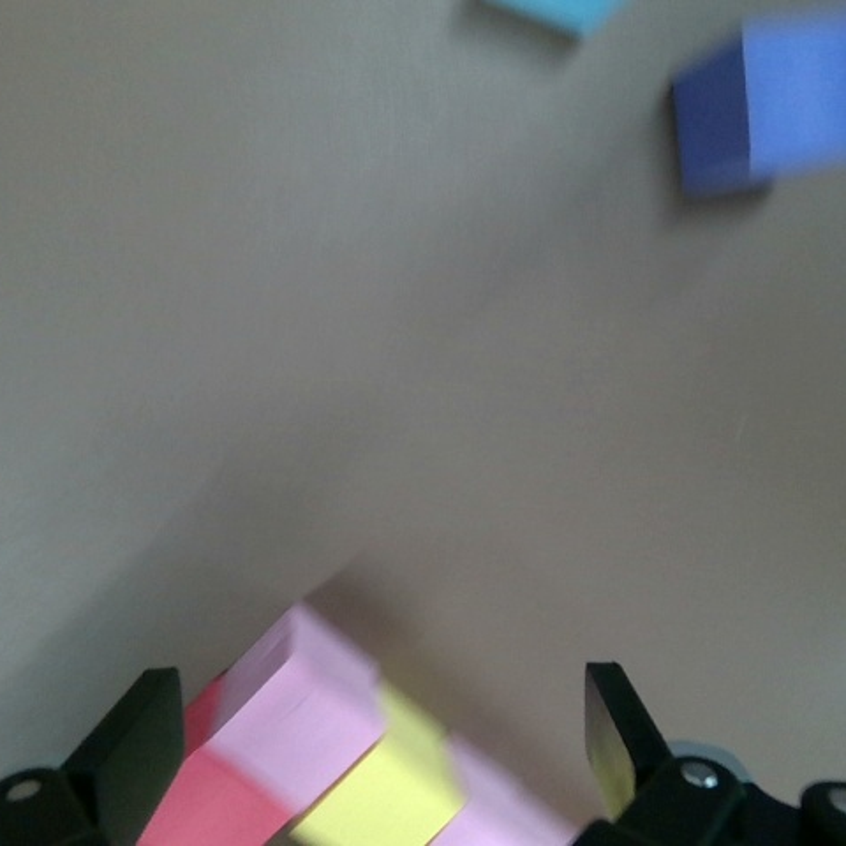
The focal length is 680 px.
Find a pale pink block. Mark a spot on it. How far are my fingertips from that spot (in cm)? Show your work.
Where the fingertips would meet: at (383, 674), depth ≈ 16.4 cm
Pale pink block: at (296, 721), depth ≈ 32.3 cm
Forward = object depth − fingertip depth = 32.3 − 16.4 = 15.9 cm
Right of the fingertips ≈ -5.2 cm
Down from the fingertips ≈ 8.1 cm
Total distance = √(forward² + right² + down²) = √(15.9² + (-5.2)² + 8.1²) = 18.6 cm
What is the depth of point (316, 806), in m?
0.334
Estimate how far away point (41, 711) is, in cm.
36.3
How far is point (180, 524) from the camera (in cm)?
35.6
